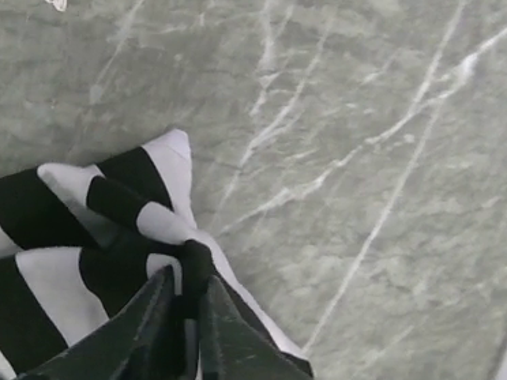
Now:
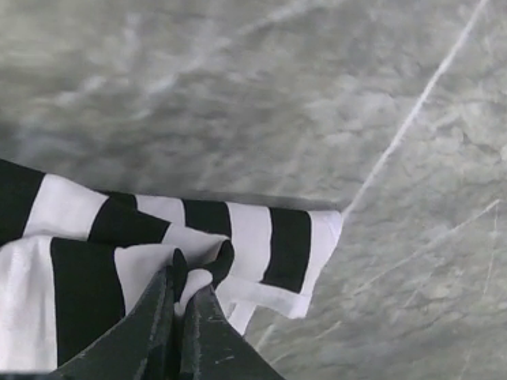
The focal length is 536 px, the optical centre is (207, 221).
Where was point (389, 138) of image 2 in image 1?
[337, 288]
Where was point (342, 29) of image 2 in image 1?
[307, 213]
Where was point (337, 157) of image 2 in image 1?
[301, 305]
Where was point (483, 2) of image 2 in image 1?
[398, 188]
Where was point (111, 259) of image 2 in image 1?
moved
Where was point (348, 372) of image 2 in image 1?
out of view
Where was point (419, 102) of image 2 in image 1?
[357, 260]
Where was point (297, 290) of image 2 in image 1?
out of view
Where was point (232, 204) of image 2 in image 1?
hidden
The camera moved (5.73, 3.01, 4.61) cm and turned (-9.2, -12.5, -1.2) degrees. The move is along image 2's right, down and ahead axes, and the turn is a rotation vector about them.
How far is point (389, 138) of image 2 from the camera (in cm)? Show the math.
In image 1: (337, 288)
Lens distortion: small
With the camera's turn undone = (337, 288) rotated by (9.2, 12.5, 1.2) degrees = (468, 207)
Disparity in x = 468 − 389 = 79 px
Pixels from centre = 468 − 207 = 261 px
Depth = (focal length × move right − pixels from centre × move ahead) / disparity = (536 × 5.73 − 261 × 4.61) / 79 = (3071.28 − 1203.21) / 79 = 1868.07 / 79 = 23.6 cm
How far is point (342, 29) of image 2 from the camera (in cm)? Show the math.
In image 1: (307, 213)
Lens distortion: small
With the camera's turn undone = (307, 213) rotated by (9.2, 12.5, 1.2) degrees = (439, 126)
Disparity in x = 439 − 342 = 97 px
Pixels from centre = 439 − 207 = 232 px
Depth = (focal length × move right − pixels from centre × move ahead) / disparity = (536 × 5.73 − 232 × 4.61) / 97 = (3071.28 − 1069.52) / 97 = 2001.76 / 97 = 20.6 cm
